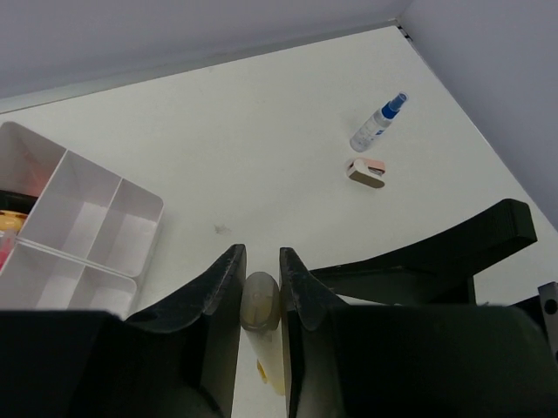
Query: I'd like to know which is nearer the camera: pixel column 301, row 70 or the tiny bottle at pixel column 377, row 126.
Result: It looks like the tiny bottle at pixel column 377, row 126 is nearer.
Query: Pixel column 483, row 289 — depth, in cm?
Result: About 56.7 centimeters from the camera.
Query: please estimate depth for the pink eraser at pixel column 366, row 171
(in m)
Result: 0.550 meters or so.
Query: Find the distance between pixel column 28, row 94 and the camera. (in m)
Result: Looks like 0.453 meters.
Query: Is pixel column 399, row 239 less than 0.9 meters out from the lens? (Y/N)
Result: Y
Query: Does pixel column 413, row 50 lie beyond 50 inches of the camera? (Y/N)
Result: N
